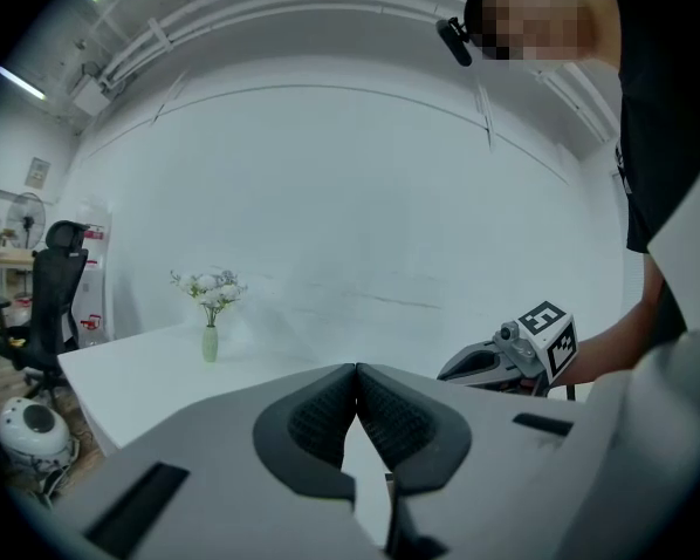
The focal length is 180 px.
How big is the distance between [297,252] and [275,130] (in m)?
0.701

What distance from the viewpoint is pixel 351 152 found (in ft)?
2.438

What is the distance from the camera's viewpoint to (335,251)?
28.91 inches

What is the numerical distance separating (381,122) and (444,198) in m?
0.534

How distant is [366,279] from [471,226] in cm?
59.0

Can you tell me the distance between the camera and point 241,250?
2.391 ft

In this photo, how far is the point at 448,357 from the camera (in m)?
0.733

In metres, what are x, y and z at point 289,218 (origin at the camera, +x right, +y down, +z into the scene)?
(-0.266, -0.270, 0.734)

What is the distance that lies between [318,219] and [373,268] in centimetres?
31.8

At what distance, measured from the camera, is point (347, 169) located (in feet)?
2.432

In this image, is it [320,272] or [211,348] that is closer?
[211,348]

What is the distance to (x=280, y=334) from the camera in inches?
28.42

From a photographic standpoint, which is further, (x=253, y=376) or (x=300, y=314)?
(x=300, y=314)

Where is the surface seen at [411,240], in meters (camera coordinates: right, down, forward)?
(0.270, -0.173, 0.741)

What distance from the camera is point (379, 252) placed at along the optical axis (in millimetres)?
737

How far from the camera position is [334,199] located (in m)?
0.738

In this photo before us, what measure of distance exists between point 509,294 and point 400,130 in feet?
3.461

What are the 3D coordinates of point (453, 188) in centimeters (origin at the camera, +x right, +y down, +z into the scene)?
(51.8, -46.5, 75.1)

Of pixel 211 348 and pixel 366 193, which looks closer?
pixel 211 348

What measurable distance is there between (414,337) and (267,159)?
43.42 inches

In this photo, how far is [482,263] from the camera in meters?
0.748
